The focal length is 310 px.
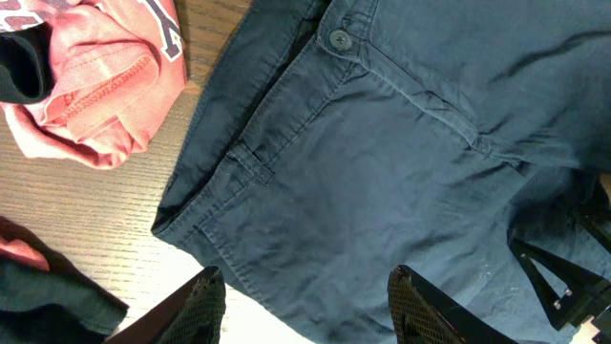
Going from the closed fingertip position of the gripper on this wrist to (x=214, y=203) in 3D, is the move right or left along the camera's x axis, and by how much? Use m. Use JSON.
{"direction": "left", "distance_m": 0.073}

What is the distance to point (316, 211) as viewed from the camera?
26.6 centimetres

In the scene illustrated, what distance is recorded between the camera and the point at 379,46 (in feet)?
0.845

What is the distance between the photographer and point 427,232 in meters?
0.297

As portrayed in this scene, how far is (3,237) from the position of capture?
210mm

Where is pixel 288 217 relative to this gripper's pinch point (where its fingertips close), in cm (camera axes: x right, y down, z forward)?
(-1.5, 0.4, 16.5)

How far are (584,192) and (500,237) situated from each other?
0.380 ft

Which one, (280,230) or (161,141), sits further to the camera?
(280,230)

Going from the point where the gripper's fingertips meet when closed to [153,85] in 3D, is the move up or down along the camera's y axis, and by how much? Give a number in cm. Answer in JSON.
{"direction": "up", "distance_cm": 8.8}

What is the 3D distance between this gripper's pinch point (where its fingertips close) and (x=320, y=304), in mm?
205

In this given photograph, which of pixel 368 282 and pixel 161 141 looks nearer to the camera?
pixel 161 141

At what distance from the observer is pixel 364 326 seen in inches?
11.62

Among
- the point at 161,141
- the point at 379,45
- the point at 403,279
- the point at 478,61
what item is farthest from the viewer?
the point at 478,61

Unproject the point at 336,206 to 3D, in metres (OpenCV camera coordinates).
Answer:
(0.025, 0.030, 0.270)

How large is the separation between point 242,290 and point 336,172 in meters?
0.127

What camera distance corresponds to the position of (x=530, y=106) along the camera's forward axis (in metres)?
0.305

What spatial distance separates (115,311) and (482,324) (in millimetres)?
260

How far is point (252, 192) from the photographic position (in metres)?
0.249

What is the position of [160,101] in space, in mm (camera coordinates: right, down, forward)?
(-98, -47, 205)

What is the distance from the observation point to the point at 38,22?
0.544 ft

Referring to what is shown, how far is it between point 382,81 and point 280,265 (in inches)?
7.03

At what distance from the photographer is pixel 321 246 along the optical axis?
272 millimetres

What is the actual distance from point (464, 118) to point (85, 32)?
297 millimetres

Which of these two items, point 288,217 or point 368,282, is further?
point 368,282

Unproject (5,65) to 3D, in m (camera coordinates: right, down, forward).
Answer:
(-0.162, -0.057, 0.164)

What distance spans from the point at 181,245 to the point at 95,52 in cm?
14.4

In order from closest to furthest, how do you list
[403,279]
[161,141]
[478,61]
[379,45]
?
[403,279], [161,141], [379,45], [478,61]
